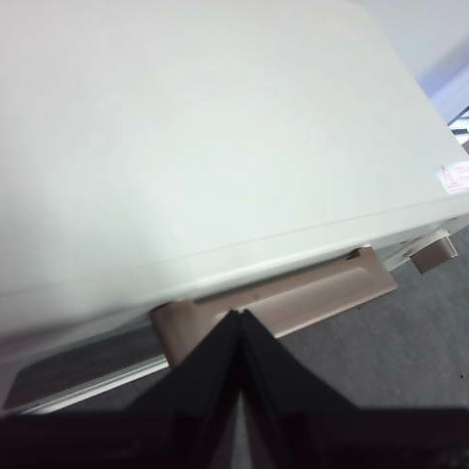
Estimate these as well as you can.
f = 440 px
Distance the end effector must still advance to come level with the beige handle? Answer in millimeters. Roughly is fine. 73 millimeters
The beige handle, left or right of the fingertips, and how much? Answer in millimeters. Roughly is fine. right 22 millimeters
